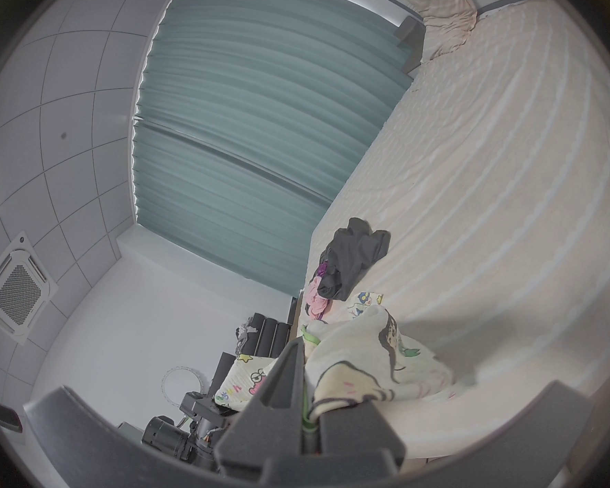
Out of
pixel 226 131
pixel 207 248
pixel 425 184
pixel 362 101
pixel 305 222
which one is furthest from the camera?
pixel 207 248

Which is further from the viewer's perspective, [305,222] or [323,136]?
[305,222]

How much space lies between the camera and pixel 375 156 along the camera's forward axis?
0.934 metres

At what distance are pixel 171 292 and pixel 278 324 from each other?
159.2 centimetres

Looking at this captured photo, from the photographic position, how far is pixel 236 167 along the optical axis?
1598 millimetres

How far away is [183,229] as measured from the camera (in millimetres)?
2138

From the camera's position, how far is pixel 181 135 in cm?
141.8

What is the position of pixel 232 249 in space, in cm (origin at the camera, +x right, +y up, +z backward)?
(-95.4, -7.0, -224.8)

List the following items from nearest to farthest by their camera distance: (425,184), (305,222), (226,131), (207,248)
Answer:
1. (425,184)
2. (226,131)
3. (305,222)
4. (207,248)

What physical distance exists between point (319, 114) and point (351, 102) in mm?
286

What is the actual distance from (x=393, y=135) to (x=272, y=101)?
3.434 feet

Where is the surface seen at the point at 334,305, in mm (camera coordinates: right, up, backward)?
(114, -236, -661)

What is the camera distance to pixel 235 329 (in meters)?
2.214

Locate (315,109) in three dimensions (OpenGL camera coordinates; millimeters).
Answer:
(88, 1098, -1245)

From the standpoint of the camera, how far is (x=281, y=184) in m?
1.659

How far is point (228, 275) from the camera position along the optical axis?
2.413m

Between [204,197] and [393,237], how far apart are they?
2001mm

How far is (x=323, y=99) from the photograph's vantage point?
119.1 centimetres

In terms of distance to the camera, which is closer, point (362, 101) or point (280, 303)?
point (362, 101)

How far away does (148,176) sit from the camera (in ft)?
5.585

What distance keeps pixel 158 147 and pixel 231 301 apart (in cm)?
207.9

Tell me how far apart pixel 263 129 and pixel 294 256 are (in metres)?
1.427

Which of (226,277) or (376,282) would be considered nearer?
(376,282)
